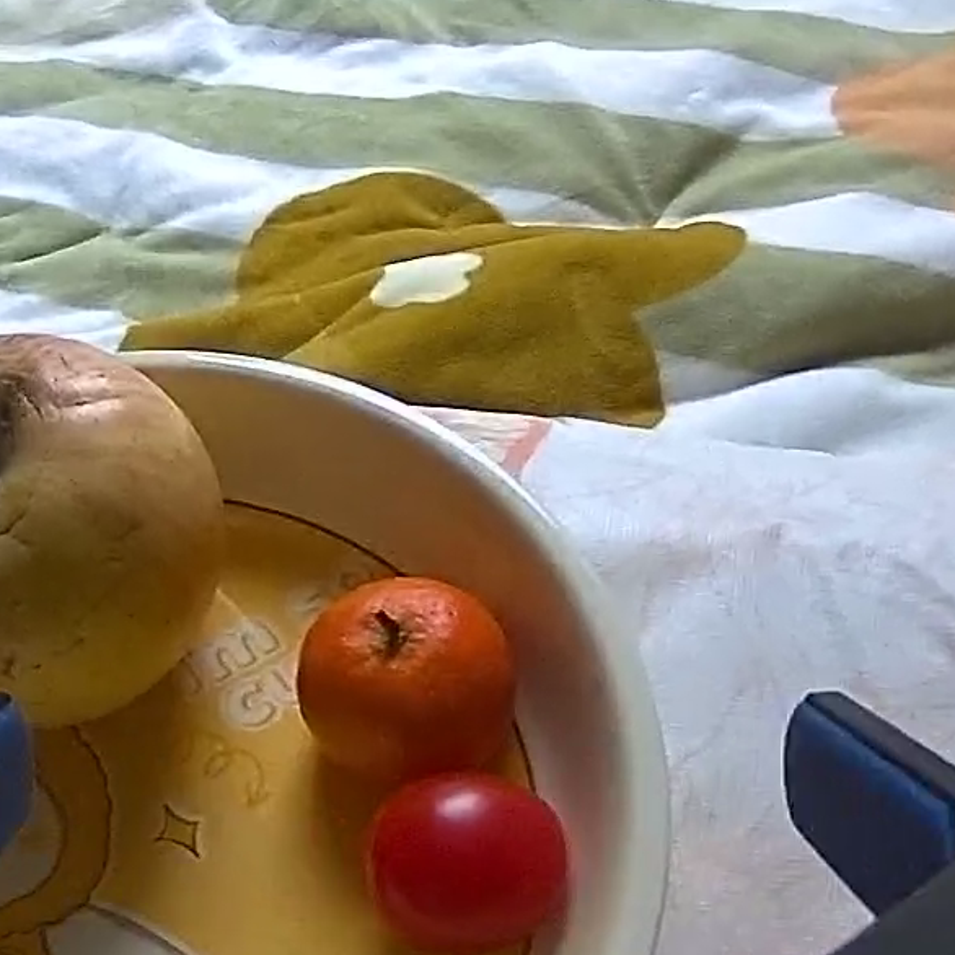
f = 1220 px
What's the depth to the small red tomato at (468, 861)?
About 0.18m

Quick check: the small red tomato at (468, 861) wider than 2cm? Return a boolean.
True

